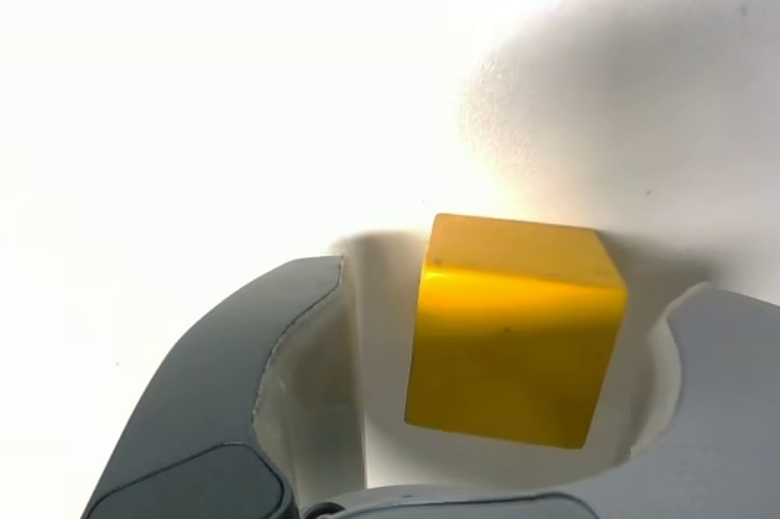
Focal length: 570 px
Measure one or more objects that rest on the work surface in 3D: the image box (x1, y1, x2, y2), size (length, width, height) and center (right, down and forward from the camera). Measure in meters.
- yellow cube: [405, 215, 626, 449], [0.038, 0.036, 0.046], [0.027, 0.013, 0.135] m

